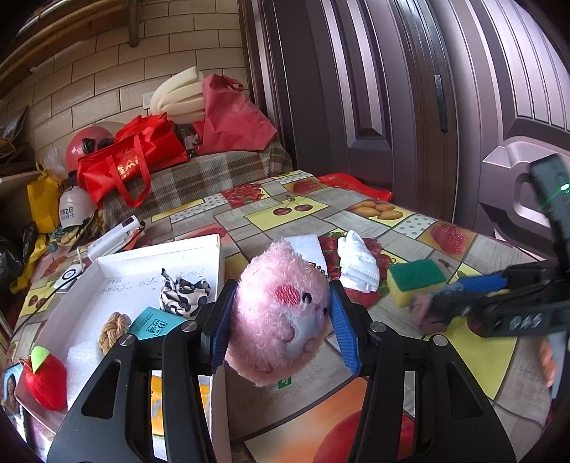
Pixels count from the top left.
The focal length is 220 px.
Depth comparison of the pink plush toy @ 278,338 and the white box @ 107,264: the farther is the white box.
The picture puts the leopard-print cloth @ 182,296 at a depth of 20.0 cm.
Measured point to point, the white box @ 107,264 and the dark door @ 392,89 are 86.6 cm apart.
